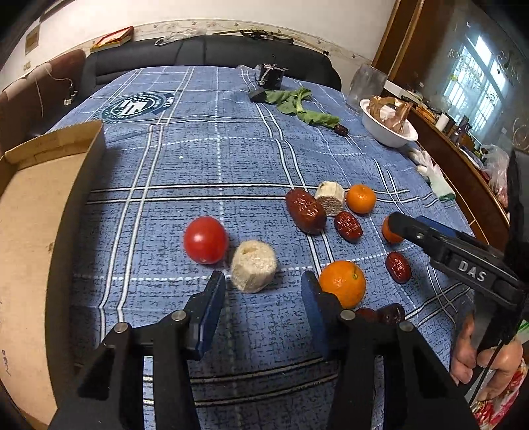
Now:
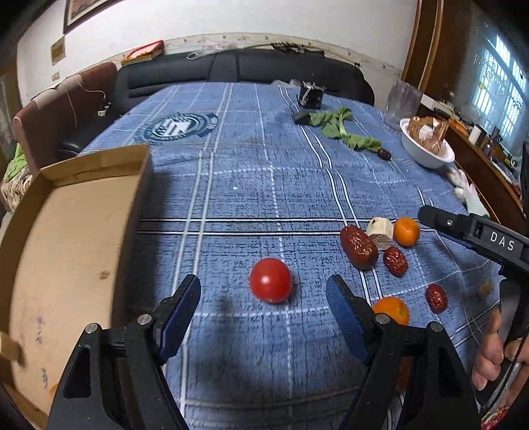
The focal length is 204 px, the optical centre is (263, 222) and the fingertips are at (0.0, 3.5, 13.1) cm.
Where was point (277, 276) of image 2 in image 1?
[211, 237]
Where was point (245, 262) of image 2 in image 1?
[183, 225]
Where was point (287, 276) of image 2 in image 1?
[223, 237]
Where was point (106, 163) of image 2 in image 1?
[62, 142]
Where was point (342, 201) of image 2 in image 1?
[290, 169]
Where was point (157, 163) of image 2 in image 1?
[110, 139]
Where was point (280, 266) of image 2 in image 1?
[216, 227]
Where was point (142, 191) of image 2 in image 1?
[93, 165]
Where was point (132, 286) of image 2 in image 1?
[76, 255]
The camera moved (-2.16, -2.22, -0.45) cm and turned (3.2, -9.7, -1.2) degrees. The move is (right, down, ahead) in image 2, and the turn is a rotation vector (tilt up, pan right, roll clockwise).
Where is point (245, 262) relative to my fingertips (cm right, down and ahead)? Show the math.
Match in image 1: (183, 225)
Lens distortion: small
Without the rotation = (183, 225) rotated by (-3.2, 9.7, 1.2) degrees = (220, 235)
Parallax in y = 235 − 262 = -27 px
Pixels from centre = 235 − 222 = 13 px
Depth = (focal length × move down − pixels from centre × move ahead) / parallax = (204 × (-2.22) − 13 × (-0.45)) / (-27) = (-452.88 − (-5.85)) / (-27) = -447.03 / (-27) = 16.6 cm
Right of the camera = (x − centre x) × depth / focal length = (245 − 263) × 16.6 / 204 = -1.5 cm
Down from the camera = (y − centre y) × depth / focal length = (262 − 222) × 16.6 / 204 = 3.3 cm
Offset = (right, down, depth) − fingertips = (-1.5, 3.3, 16.6) − (0.0, 3.5, 13.1) = (-1.5, -0.2, 3.5) cm
Is that point where the fingertips would close? no
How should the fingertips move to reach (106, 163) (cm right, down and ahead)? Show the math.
Match in image 1: (62, 142)
Lens distortion: too large to triangulate
Depth ≈ 18.8 cm
Right of the camera ≈ -19.4 cm
Down from the camera ≈ -7.2 cm
Offset = (right, down, depth) − fingertips = (-19.4, -7.2, 18.8) − (0.0, 3.5, 13.1) = (-19.4, -10.7, 5.7) cm
Is that point where the fingertips would close? no
